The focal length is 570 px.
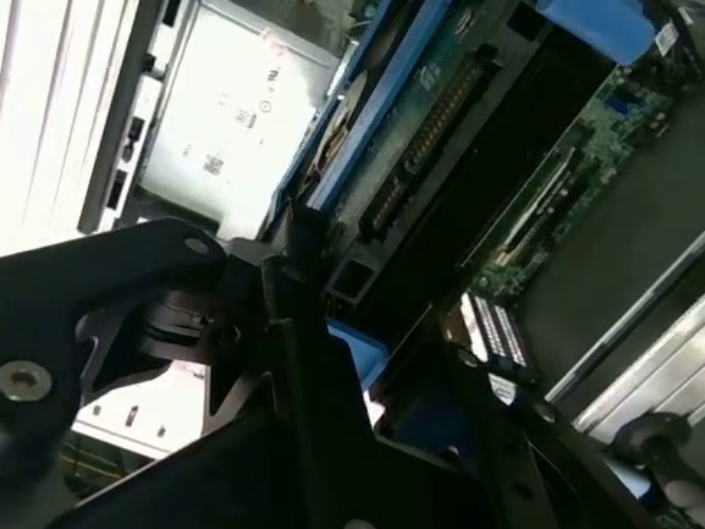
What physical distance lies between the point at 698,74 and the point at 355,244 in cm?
39.5

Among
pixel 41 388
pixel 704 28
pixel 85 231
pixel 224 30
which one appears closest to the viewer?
pixel 41 388

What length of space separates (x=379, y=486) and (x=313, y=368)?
2.2 centimetres

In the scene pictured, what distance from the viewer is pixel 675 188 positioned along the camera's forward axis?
397mm

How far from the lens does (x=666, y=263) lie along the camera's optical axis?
361mm

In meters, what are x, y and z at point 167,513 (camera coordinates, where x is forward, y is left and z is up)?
(0.064, 0.021, -0.029)

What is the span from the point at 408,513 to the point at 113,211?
0.304 meters

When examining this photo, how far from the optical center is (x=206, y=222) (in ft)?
1.149

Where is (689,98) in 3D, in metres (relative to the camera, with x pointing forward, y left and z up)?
(0.440, -0.247, 0.121)

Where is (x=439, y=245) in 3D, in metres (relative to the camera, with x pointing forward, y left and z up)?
(0.123, -0.018, 0.004)

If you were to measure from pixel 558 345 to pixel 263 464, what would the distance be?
1.292ft

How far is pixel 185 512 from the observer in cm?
6.5

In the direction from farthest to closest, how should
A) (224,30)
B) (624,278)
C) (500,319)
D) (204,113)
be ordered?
1. (500,319)
2. (624,278)
3. (204,113)
4. (224,30)

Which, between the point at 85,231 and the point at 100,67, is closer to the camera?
the point at 85,231

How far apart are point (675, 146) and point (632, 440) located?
0.381 metres

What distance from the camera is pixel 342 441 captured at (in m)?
0.078

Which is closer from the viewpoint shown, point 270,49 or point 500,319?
point 270,49

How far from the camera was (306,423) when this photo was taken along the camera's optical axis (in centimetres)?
7.8

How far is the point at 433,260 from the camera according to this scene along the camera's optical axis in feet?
0.409

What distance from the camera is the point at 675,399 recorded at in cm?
64.0

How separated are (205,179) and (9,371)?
11.04 inches

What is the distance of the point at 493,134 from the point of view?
112mm

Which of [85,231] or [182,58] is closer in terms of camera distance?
[182,58]
